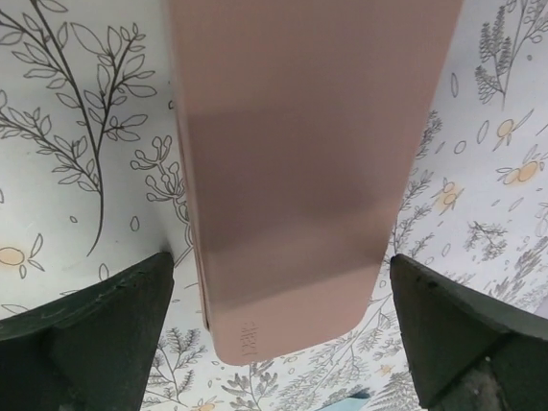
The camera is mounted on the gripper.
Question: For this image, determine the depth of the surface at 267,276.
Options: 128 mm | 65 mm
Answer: 128 mm

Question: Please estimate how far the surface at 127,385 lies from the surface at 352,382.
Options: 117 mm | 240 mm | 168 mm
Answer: 240 mm

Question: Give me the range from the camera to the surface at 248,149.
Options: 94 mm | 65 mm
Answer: 94 mm

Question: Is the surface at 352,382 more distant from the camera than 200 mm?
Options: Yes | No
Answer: Yes

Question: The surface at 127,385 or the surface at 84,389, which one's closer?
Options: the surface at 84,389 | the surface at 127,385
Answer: the surface at 84,389

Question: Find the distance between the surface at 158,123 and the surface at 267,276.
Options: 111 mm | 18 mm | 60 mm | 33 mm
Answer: 60 mm

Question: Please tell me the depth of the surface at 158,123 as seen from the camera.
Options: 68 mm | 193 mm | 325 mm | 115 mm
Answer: 115 mm

